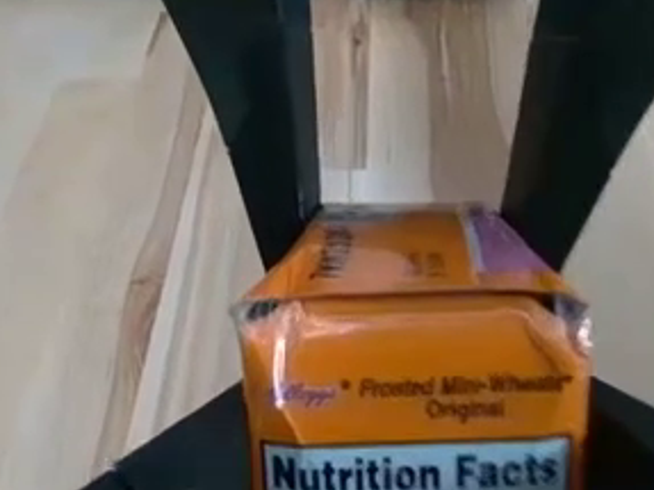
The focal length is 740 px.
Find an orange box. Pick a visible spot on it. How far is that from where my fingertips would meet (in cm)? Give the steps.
Where the fingertips would meet: at (428, 401), depth ≈ 10.9 cm
Orange box: at (415, 329), depth ≈ 8.3 cm
Ahead = object depth − fingertip depth = 8.3 − 10.9 = -2.6 cm
Right of the fingertips ≈ -0.4 cm
Down from the fingertips ≈ -1.2 cm
Straight-line distance = √(ahead² + right² + down²) = √((-2.6)² + (-0.4)² + (-1.2)²) = 2.9 cm
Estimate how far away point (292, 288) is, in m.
0.09
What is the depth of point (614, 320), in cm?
30.7
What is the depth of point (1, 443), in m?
0.28
